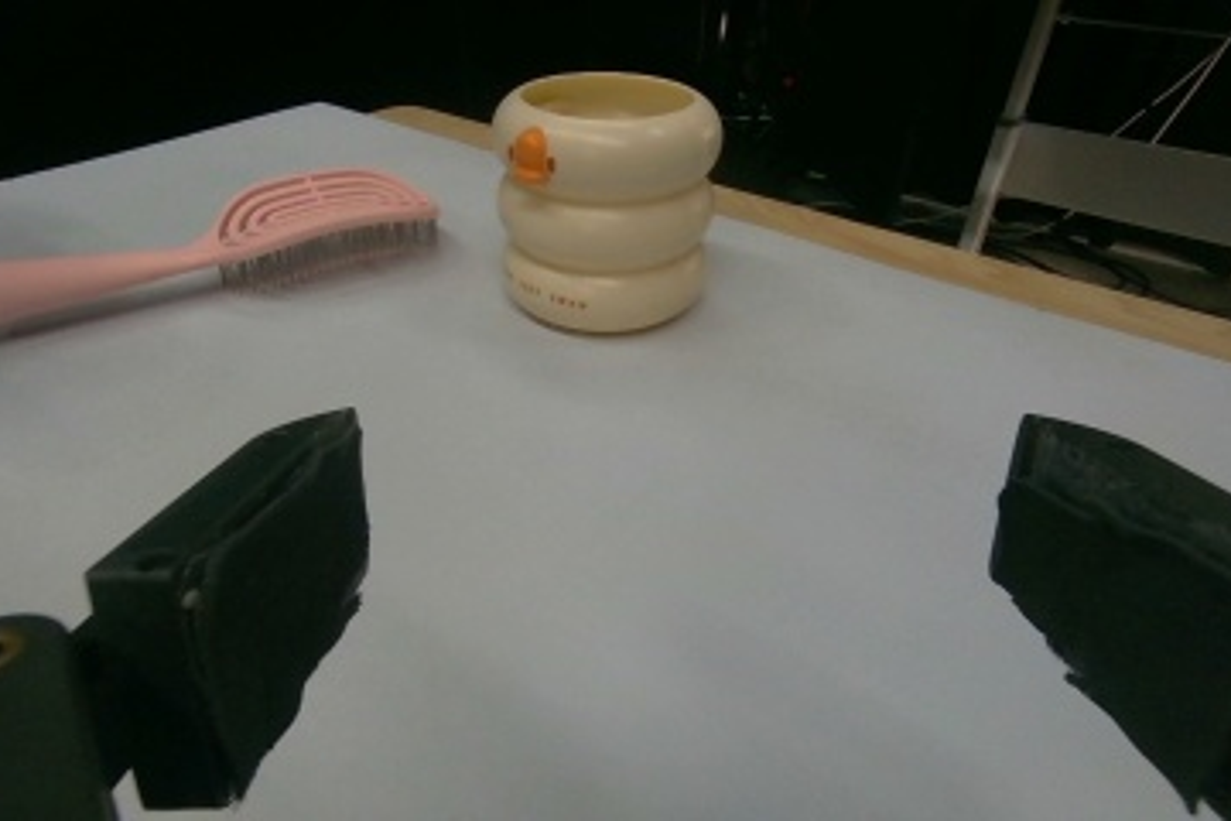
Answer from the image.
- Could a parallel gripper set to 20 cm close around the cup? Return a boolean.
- true
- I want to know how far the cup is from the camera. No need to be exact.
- 30 cm
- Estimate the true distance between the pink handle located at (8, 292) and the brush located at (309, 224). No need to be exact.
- 13 cm
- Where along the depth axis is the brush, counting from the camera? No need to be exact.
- 37 cm
